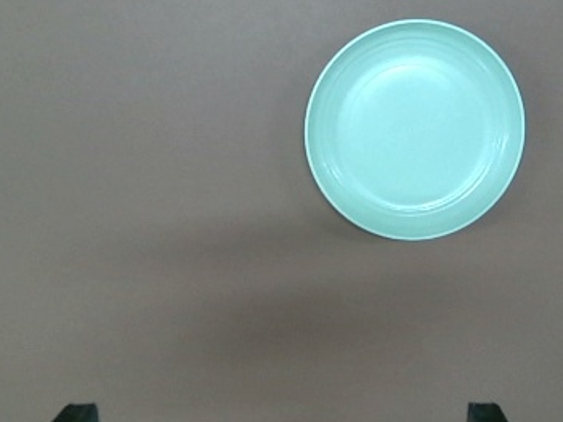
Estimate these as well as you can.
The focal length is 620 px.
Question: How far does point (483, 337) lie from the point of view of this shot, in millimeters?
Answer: 609 mm

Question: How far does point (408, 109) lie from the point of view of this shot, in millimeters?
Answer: 562 mm

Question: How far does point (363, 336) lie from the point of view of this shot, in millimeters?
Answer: 615 mm

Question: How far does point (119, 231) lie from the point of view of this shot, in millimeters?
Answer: 607 mm

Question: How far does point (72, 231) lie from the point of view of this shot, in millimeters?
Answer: 609 mm

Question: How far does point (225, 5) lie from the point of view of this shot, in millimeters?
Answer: 557 mm

